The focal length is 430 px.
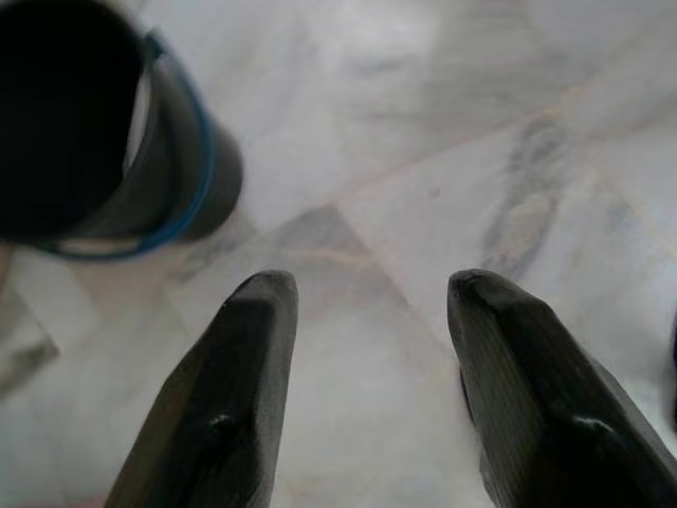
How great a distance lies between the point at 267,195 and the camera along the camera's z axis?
708 millimetres

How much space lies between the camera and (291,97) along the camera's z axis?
0.719m

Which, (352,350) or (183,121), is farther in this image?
(352,350)

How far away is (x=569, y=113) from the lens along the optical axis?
627mm

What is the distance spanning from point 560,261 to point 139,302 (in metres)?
0.705

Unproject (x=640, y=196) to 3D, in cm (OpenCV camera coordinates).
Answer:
(41.4, -8.0, 59.7)

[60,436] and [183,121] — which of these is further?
[60,436]

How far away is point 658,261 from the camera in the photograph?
0.584m

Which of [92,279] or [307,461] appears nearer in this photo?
[307,461]

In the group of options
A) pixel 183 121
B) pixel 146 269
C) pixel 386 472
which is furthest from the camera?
pixel 146 269

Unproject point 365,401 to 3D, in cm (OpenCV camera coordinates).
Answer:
(3.5, 21.9, 64.3)

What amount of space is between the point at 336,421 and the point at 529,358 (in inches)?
24.95

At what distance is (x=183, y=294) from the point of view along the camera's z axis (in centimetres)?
74.9

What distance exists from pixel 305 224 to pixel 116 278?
38.9cm

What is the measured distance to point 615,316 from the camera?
587 mm

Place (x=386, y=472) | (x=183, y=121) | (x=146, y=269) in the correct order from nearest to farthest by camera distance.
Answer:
(x=183, y=121) → (x=386, y=472) → (x=146, y=269)

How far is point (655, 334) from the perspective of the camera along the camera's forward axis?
0.575 meters

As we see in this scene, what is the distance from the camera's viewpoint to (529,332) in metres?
0.066

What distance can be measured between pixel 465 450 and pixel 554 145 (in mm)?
455

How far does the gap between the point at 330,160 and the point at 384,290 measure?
0.224m

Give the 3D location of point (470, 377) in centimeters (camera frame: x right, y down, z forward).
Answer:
(2.6, 2.5, 8.9)

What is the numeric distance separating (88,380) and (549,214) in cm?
85.6

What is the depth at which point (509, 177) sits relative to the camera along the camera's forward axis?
2.077ft
